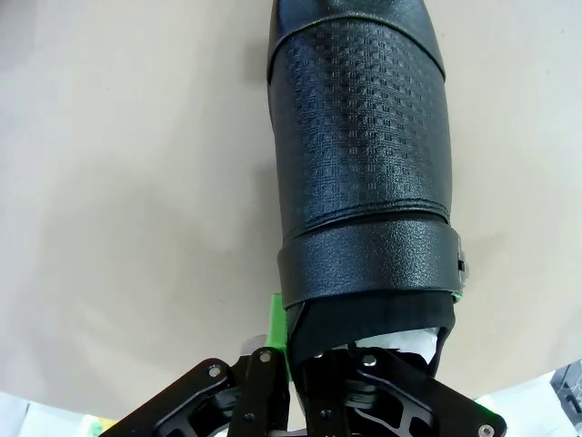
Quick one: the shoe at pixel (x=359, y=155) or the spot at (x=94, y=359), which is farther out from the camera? the spot at (x=94, y=359)
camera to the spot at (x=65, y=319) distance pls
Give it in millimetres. ~208 mm
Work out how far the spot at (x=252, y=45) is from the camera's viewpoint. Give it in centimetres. ~15 cm
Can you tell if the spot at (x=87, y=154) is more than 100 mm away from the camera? yep
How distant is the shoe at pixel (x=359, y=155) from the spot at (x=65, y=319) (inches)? ~10 in
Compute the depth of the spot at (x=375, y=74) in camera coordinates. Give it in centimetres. ~10 cm
